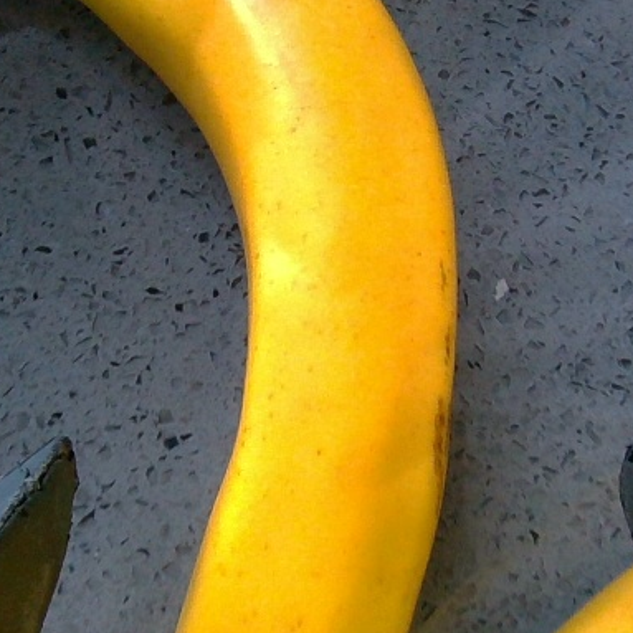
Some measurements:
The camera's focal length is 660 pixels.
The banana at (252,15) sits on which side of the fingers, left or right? left
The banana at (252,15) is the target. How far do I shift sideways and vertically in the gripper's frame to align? left: 15 mm and up: 58 mm
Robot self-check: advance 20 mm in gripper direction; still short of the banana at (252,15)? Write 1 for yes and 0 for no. 1
